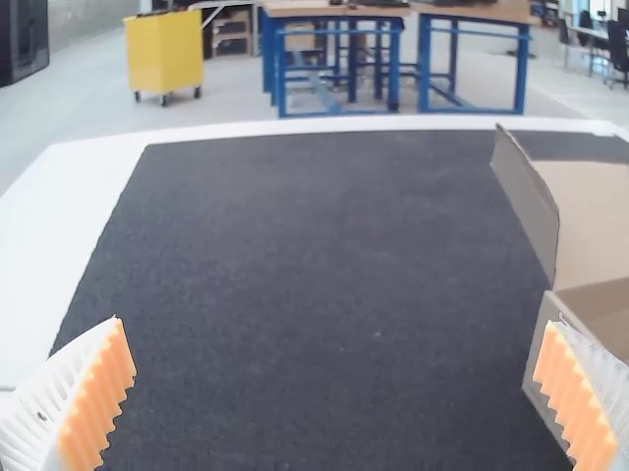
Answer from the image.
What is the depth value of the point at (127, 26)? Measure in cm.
around 410.5cm

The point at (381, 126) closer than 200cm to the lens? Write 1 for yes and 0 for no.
1

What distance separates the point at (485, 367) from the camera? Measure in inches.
around 16.0in

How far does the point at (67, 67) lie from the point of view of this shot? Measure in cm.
around 675.2cm

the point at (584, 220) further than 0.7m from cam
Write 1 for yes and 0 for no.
0

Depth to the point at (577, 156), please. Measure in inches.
around 35.8in

